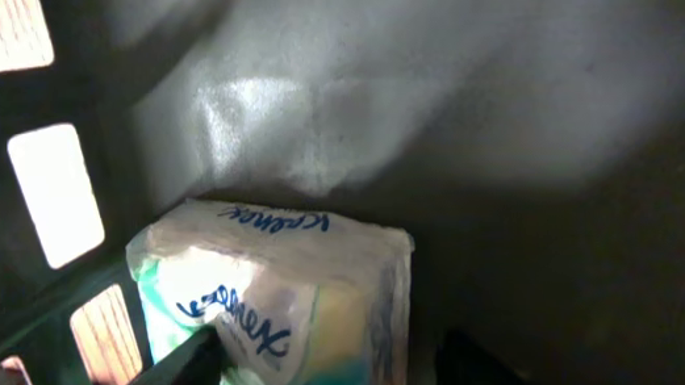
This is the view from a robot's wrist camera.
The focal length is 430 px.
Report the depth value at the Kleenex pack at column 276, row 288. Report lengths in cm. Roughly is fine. 8 centimetres.
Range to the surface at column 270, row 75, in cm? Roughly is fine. 9 centimetres.
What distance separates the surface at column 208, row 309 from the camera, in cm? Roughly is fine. 9 centimetres.
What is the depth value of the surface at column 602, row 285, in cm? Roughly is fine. 9 centimetres.
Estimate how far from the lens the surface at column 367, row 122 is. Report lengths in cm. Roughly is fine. 9 centimetres.
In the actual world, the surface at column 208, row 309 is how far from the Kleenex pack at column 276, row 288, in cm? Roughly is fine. 2 centimetres.
